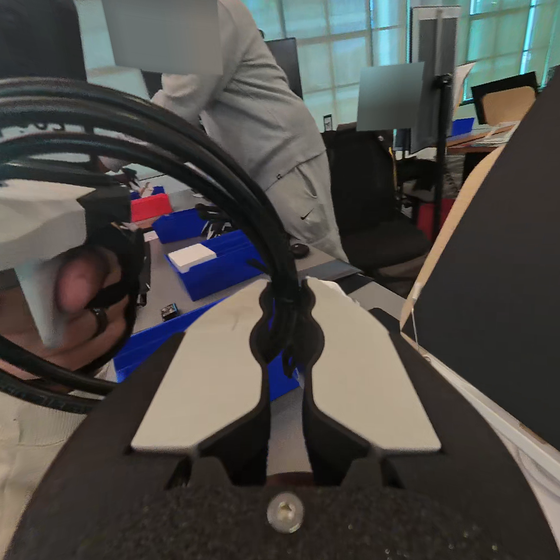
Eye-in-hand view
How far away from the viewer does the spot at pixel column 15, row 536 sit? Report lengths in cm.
About 4.8 cm
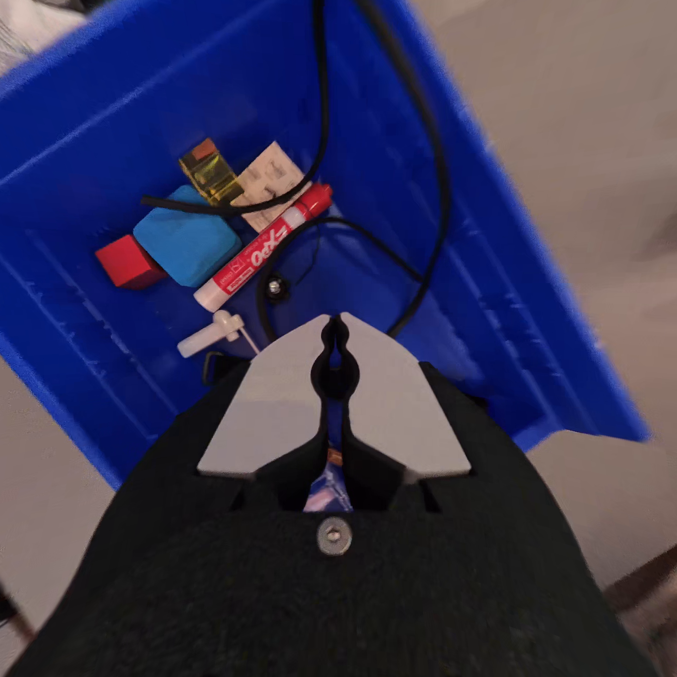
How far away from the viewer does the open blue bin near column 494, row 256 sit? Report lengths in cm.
About 14.9 cm
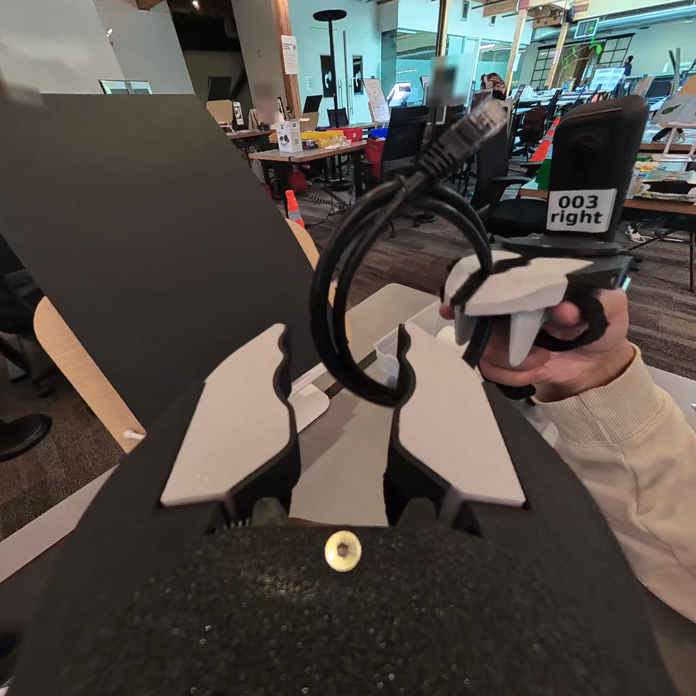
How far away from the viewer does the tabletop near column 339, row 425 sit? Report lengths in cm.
About 51.7 cm
